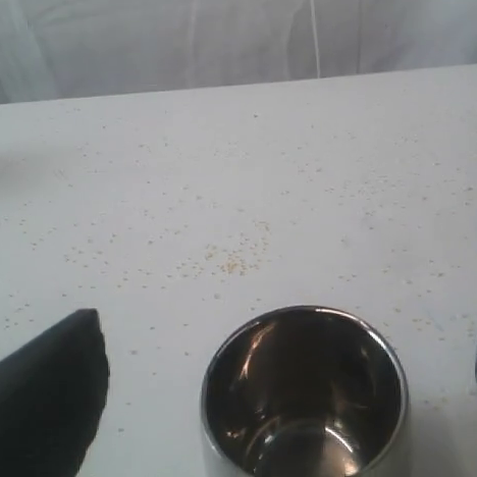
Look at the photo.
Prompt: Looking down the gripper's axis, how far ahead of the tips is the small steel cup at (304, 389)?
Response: Approximately 6.4 centimetres

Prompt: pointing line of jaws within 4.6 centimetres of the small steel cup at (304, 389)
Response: No

